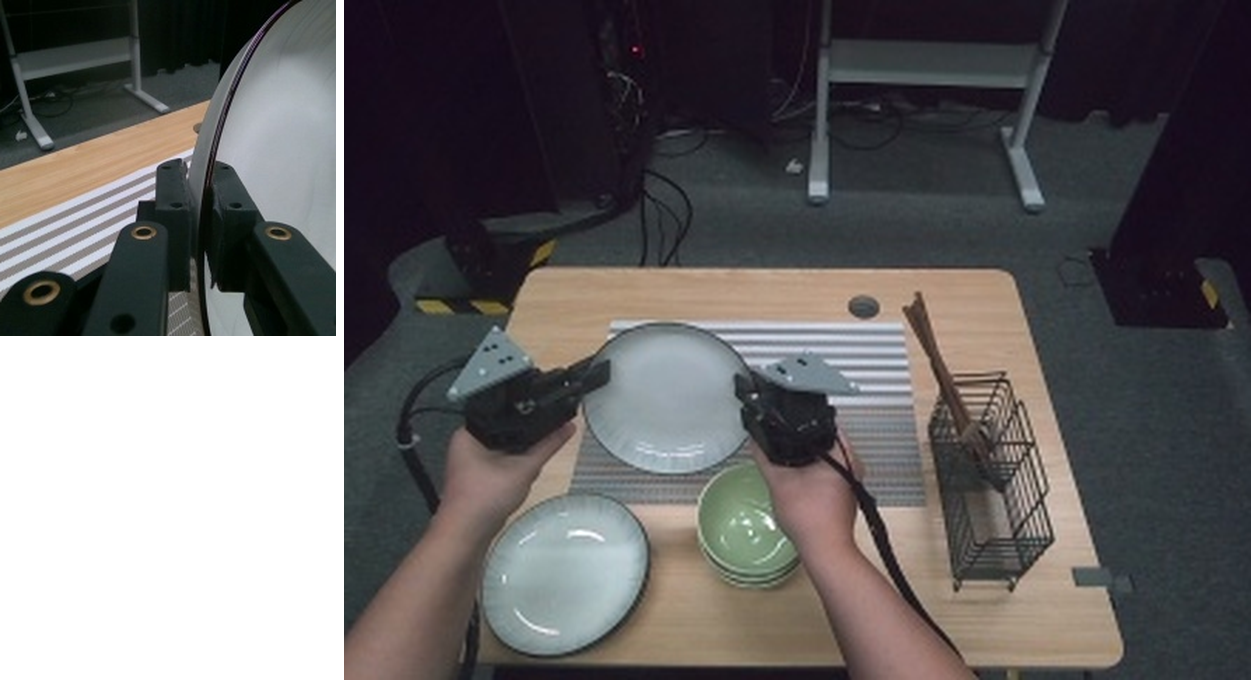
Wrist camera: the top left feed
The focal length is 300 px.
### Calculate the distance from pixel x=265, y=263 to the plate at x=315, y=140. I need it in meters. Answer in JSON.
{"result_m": 0.131}

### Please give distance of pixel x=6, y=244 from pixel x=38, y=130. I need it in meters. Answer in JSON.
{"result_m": 1.437}

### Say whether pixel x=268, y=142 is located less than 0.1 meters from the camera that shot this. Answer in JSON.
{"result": false}

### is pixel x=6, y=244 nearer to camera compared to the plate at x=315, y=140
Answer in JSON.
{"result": false}

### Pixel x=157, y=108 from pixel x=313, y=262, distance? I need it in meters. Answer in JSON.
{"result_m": 1.903}

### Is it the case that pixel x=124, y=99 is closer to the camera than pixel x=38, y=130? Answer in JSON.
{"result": false}

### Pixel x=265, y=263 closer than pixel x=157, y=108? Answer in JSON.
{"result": true}

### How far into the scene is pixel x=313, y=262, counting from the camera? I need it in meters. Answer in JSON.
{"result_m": 0.061}

